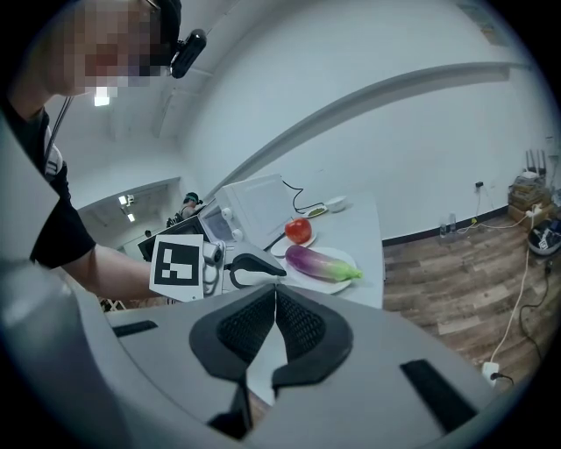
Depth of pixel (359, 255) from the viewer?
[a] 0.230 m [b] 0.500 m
a
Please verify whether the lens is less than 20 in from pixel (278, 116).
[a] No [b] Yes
a
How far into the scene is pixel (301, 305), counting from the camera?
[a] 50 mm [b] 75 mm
b
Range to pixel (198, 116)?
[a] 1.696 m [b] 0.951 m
a
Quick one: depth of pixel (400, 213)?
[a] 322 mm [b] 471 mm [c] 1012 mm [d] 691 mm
c
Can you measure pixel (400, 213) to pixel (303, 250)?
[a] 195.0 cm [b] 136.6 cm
b
